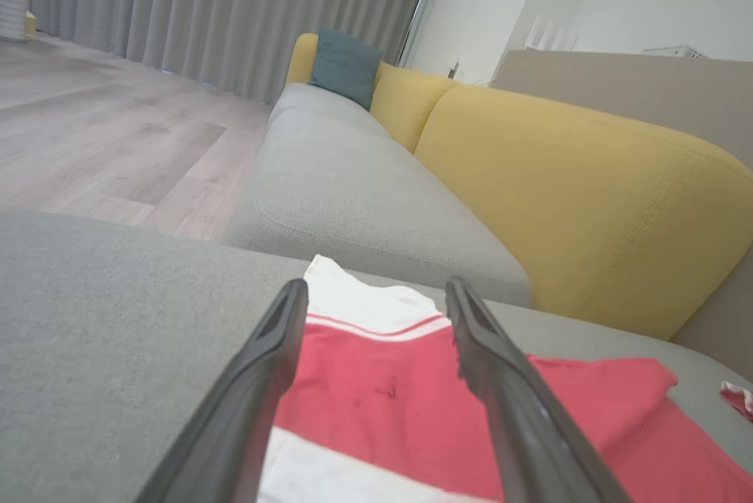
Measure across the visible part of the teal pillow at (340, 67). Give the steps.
True span ~ 42.7 cm
Edge pixels: (314, 61), (374, 75)
Span in the image = sqrt((374 - 314)**2 + (75 - 61)**2) = 62 px
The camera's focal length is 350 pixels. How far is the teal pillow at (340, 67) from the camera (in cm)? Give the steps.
Distance = focal length * true span / span in the image = 350 * 42.7 / 62 = 241.0 cm
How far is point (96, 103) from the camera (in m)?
1.698
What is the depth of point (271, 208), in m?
0.545
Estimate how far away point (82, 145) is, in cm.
125.5
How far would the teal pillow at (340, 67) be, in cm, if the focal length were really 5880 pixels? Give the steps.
Distance = focal length * true span / span in the image = 5880 * 42.7 / 62 = 4049.6 cm
